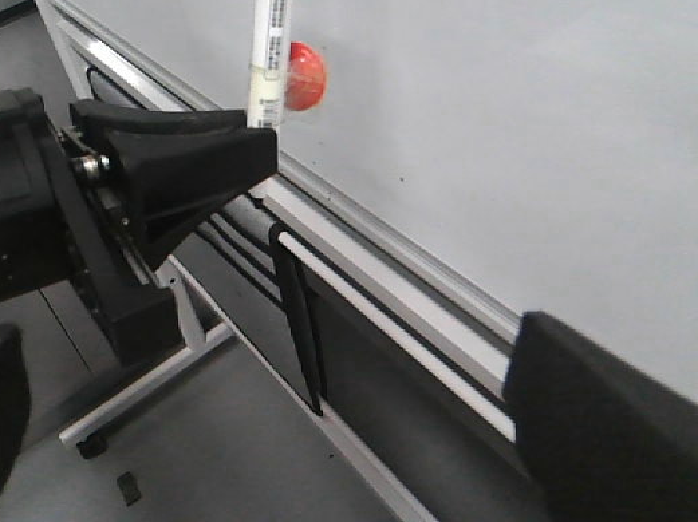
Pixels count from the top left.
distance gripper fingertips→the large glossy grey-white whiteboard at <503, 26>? 0.168 m
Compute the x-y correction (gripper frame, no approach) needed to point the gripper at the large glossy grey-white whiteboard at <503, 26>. 0.083 m right, then 0.042 m up
